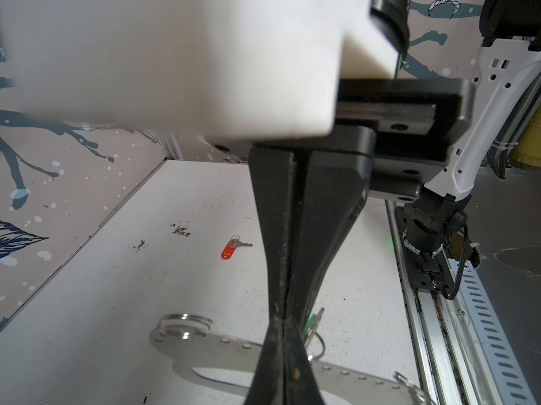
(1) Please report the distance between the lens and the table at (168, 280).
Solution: I'd estimate 47.7 cm.
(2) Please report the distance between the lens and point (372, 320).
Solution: I'd estimate 37.9 cm.
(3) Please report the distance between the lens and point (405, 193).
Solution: I'd estimate 11.0 cm.
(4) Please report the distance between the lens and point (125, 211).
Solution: I'd estimate 64.8 cm.
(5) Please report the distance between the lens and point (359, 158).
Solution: I'd estimate 7.5 cm.
